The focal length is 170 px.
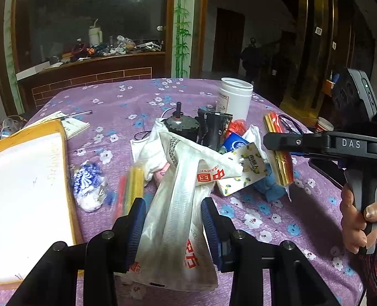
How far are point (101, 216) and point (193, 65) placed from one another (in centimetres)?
139.2

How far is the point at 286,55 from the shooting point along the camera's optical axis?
260.3 centimetres

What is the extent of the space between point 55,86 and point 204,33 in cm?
119.9

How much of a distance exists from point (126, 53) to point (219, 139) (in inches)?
42.60

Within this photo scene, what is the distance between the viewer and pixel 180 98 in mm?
540

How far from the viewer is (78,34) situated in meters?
0.90

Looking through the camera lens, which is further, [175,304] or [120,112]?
[120,112]

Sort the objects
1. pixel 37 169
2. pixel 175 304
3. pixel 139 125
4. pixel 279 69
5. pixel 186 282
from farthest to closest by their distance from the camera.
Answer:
1. pixel 279 69
2. pixel 139 125
3. pixel 37 169
4. pixel 175 304
5. pixel 186 282

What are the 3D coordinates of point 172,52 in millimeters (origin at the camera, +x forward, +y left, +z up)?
(1239, 114, 835)

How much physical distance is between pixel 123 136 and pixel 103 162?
0.271ft

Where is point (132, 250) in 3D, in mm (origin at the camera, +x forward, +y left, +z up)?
(72, 27, -49)

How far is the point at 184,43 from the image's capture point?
1218 mm

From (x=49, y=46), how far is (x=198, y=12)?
1237 mm

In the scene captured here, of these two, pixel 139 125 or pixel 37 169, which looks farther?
pixel 139 125

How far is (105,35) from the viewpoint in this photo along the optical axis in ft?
3.19

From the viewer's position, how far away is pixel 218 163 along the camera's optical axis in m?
0.12

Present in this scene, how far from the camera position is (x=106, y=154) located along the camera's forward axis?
0.27m

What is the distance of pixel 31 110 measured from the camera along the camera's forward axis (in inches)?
35.67

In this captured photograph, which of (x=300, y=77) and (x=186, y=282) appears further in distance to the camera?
(x=300, y=77)

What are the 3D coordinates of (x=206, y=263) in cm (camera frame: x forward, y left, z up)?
(9.4, -1.3, -7.0)

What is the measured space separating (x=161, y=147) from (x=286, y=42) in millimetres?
3894

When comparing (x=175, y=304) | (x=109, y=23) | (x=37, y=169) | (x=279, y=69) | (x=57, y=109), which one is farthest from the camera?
(x=279, y=69)

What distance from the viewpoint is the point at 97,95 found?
52.4 centimetres
